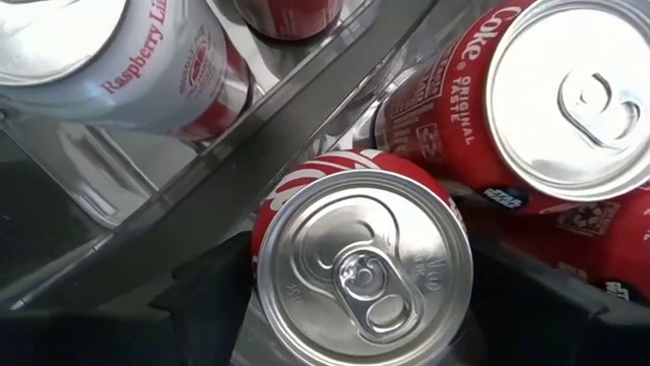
The red soda can at pixel (361,269) is located 2.9 centimeters from the end effector's fingertips.
